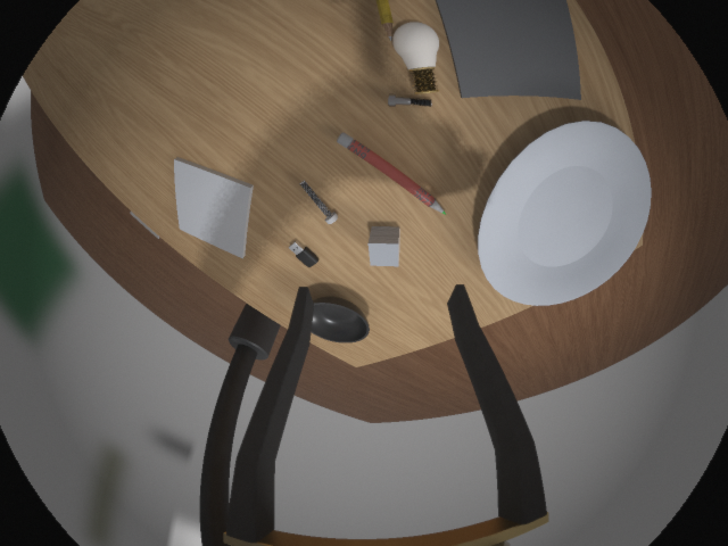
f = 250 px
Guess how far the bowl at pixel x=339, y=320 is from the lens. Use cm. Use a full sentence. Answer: In this image, the depth of the bowl at pixel x=339, y=320 is roughly 32.6 cm.
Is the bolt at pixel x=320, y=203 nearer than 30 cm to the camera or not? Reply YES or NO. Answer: YES.
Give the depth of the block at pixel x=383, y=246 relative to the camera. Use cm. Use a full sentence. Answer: The distance from the camera to the block at pixel x=383, y=246 is 20.0 cm.
